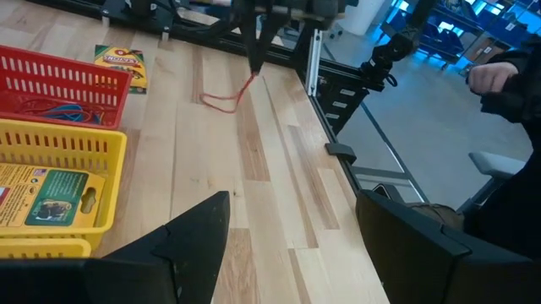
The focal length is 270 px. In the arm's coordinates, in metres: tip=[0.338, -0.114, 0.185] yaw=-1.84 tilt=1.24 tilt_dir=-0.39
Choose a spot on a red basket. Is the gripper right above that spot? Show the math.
Red basket: at (47, 81)
Going straight down, the gripper lands: below the image
Error right in the image ≈ -0.251 m
Error up in the image ≈ 0.239 m
Image right, in the arm's axes = (cos(yaw), sin(yaw)) = (cos(-1.84), sin(-1.84)) = (-0.266, -0.964)
Image up, in the arm's axes = (-sin(yaw), cos(yaw)) = (0.964, -0.266)
Move = error right * image right + error up * image up = -0.251 * (-0.266, -0.964) + 0.239 * (0.964, -0.266) = (0.297, 0.178) m
Target = tip + move = (0.338, -0.114) + (0.297, 0.178) = (0.635, 0.064) m
Length of the move = sqrt(0.297^2 + 0.178^2) = 0.346 m
Lined up (within 0.02 m)? 0.346 >= 0.02, so no
